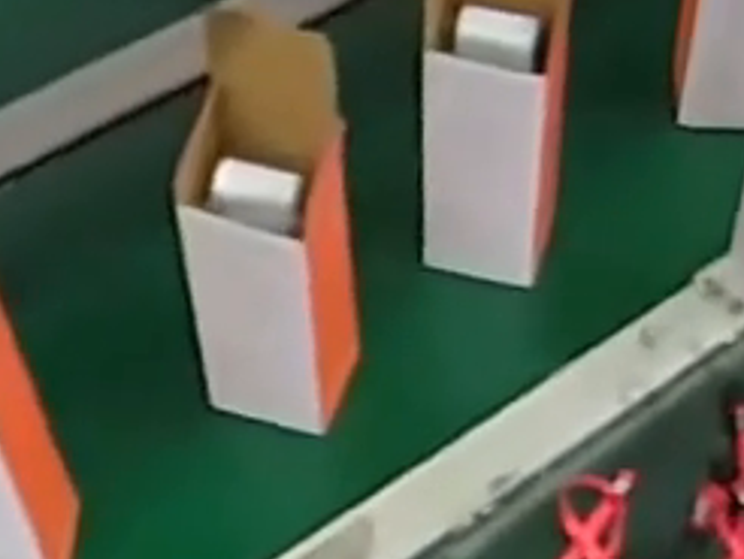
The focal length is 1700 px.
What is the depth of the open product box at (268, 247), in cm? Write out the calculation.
Edge pixels: (246, 10), (281, 429)
True span ≈ 20.4 cm
Span in pixels = √((281 − 246)² + (429 − 10)²) = 420 px
Depth = focal length × true span ÷ span in pixels = 1700 × 20.4 ÷ 420 = 82.6 cm
